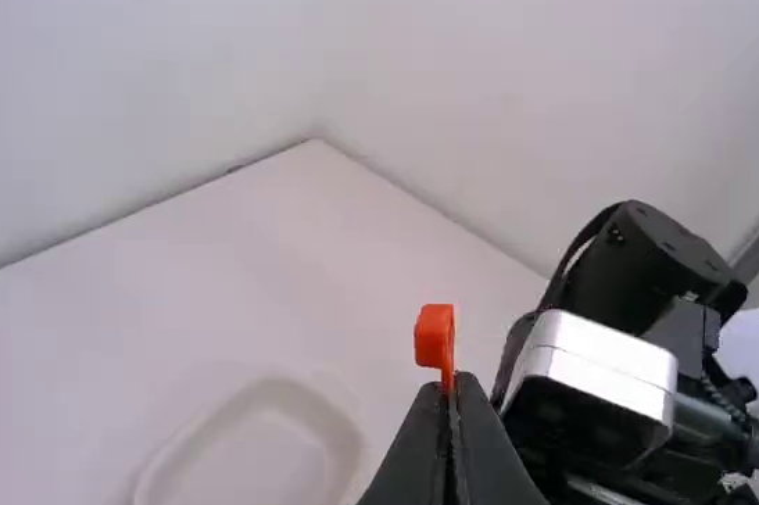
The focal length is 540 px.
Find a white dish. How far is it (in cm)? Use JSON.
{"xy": [262, 466], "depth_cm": 48.4}
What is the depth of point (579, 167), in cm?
95.3
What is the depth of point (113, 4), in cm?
51.8
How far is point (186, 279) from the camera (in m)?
0.632
